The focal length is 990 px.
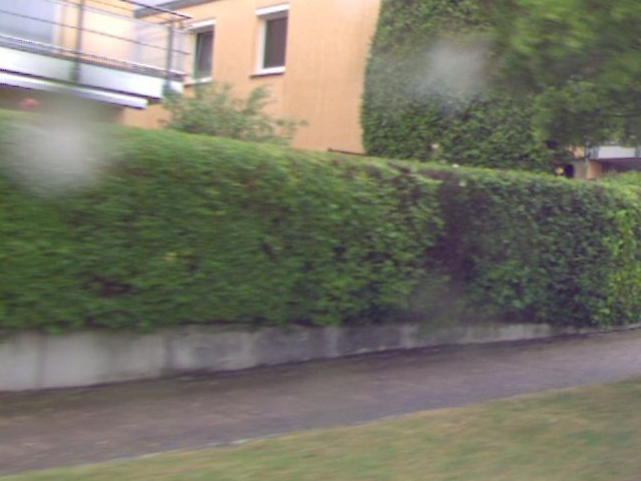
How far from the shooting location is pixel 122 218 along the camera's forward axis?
903cm

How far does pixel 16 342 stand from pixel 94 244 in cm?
113

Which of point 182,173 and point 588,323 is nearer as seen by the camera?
point 182,173

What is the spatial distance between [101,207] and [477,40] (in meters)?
3.41

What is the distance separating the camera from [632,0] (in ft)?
17.6

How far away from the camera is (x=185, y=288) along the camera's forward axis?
945 cm

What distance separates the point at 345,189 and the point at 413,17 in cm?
720

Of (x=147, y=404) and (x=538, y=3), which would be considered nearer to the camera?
(x=538, y=3)

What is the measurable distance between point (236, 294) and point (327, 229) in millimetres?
1134

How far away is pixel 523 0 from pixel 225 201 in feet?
14.4

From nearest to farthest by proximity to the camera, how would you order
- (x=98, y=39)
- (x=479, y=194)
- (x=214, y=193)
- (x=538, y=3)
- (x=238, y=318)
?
1. (x=538, y=3)
2. (x=214, y=193)
3. (x=238, y=318)
4. (x=479, y=194)
5. (x=98, y=39)

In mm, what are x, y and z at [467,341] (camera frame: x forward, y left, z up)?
(12067, -1786, -1195)

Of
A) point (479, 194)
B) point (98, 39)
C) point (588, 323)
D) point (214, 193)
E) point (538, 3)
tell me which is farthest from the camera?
point (98, 39)

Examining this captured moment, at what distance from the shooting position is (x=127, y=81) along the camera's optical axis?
14.9 metres

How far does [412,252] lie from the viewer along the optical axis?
35.3ft

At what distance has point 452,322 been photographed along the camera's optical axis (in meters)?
11.7

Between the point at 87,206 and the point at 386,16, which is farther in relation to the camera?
the point at 386,16

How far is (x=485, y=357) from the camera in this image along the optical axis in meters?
10.9

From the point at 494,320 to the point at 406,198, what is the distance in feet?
7.78

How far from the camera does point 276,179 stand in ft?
31.9

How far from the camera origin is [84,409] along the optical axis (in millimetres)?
8575

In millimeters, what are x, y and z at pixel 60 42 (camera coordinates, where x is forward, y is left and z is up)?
(16253, 3773, 2882)

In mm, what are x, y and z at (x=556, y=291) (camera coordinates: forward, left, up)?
(12679, -3066, -654)
